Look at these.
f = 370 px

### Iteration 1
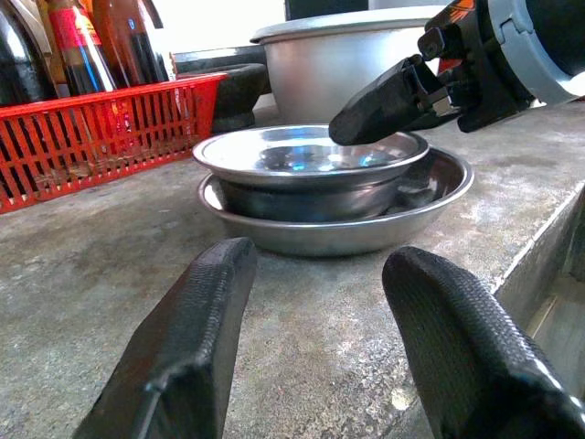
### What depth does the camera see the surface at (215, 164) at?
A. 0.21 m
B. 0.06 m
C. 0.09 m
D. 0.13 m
A. 0.21 m

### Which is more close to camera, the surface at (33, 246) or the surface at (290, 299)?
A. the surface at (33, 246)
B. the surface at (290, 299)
B. the surface at (290, 299)

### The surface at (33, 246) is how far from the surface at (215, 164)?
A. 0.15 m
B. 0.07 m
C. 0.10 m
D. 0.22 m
A. 0.15 m


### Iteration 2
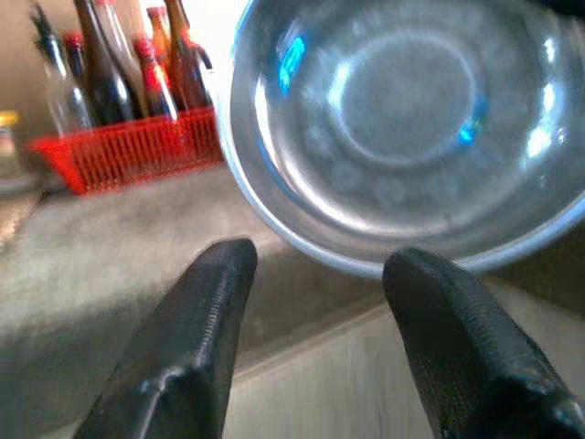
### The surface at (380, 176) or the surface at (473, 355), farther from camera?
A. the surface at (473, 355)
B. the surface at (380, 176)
B. the surface at (380, 176)

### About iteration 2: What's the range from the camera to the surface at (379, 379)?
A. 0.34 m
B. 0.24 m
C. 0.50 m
A. 0.34 m

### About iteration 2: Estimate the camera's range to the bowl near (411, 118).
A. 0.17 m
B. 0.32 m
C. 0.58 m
A. 0.17 m


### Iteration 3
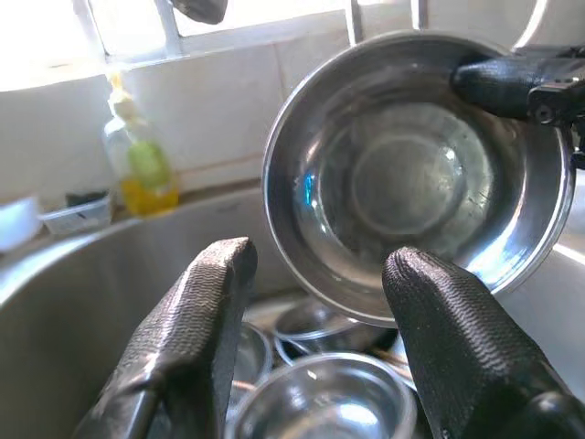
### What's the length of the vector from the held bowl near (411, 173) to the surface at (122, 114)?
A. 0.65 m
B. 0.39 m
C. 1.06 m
B. 0.39 m

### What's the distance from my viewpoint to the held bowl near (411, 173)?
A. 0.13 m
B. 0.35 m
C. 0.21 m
C. 0.21 m

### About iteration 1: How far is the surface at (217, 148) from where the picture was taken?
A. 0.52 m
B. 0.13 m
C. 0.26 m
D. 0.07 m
C. 0.26 m

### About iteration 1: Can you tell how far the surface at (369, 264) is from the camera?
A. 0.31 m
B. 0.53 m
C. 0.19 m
C. 0.19 m

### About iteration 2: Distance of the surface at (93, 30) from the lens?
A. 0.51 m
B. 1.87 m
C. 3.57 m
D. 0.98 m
A. 0.51 m

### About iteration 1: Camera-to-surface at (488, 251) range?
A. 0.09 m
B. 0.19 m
B. 0.19 m

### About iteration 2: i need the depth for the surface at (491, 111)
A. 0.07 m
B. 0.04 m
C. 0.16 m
C. 0.16 m

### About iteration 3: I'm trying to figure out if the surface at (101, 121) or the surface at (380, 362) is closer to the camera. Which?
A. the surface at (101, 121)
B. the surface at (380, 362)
B. the surface at (380, 362)

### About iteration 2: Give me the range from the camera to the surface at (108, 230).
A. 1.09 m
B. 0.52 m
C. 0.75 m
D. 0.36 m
D. 0.36 m

